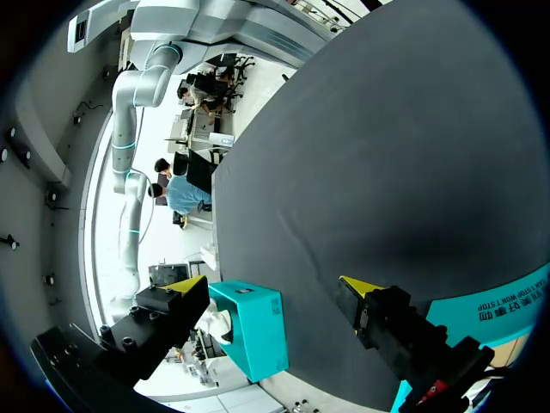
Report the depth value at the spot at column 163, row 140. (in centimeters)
roughly 294.5 centimeters
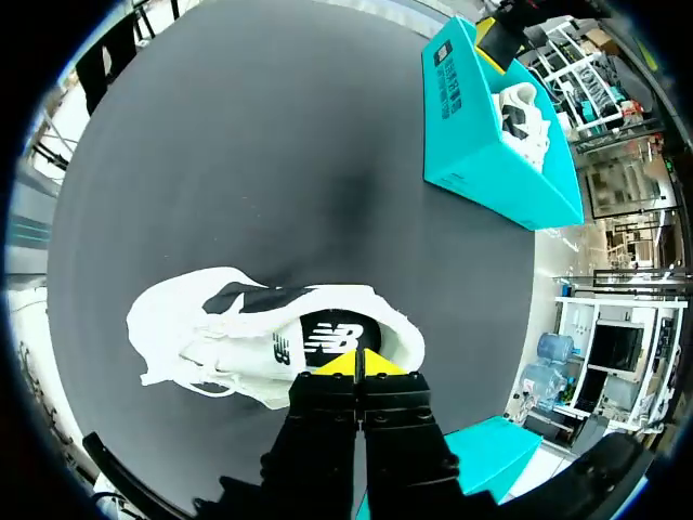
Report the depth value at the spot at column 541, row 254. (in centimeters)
roughly 171.9 centimeters
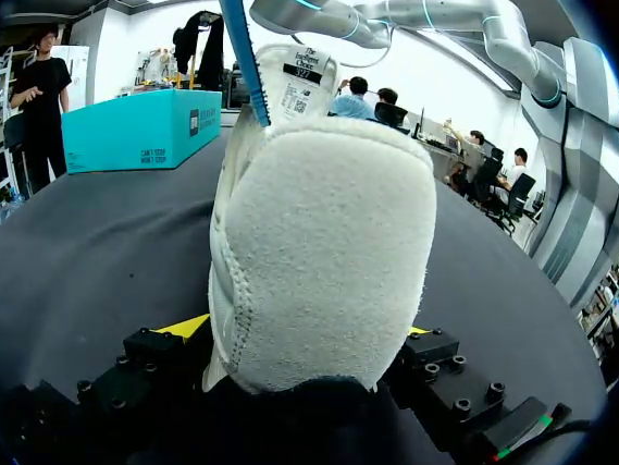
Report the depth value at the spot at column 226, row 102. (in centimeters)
roughly 223.2 centimeters
